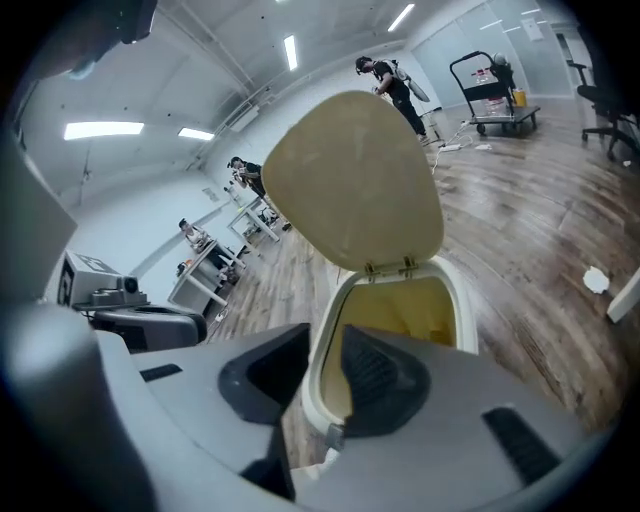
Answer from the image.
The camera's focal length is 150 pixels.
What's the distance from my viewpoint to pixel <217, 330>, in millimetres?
1618 millimetres
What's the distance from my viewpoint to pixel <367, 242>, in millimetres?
211 millimetres
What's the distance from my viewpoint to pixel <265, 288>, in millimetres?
1581 millimetres
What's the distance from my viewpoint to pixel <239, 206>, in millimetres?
4984 millimetres
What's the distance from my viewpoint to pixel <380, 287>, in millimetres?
253 millimetres
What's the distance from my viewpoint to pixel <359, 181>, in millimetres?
141 millimetres
